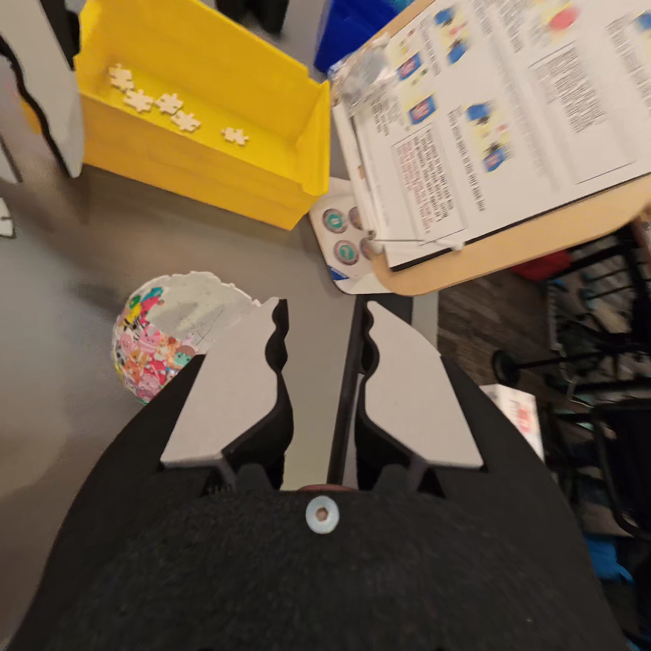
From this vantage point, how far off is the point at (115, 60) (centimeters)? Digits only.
36.3

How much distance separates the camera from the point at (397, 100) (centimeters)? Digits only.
31.7

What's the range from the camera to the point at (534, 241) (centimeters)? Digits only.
24.5

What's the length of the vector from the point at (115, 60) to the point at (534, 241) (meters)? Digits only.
0.555

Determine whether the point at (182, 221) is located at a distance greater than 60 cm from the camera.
no

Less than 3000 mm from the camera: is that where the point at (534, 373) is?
yes

